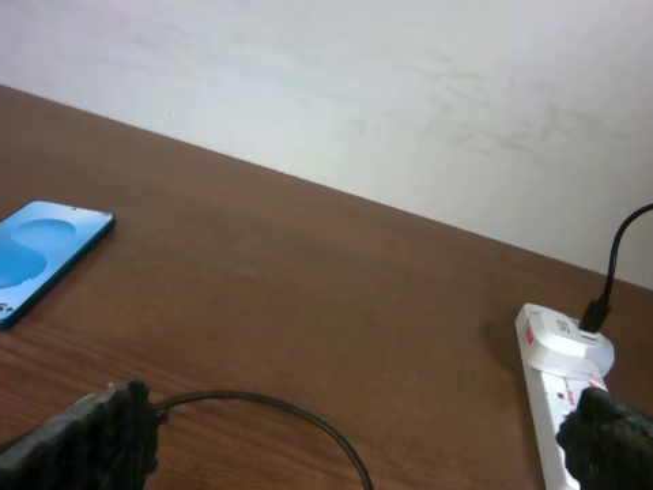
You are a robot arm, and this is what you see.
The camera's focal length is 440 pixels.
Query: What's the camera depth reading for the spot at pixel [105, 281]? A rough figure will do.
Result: About 15 inches
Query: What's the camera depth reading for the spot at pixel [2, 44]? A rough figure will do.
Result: About 26 inches
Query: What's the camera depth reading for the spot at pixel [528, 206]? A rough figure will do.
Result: About 23 inches
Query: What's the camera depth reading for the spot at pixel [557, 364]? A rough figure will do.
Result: About 13 inches
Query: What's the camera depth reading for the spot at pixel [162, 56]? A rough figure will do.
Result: About 24 inches
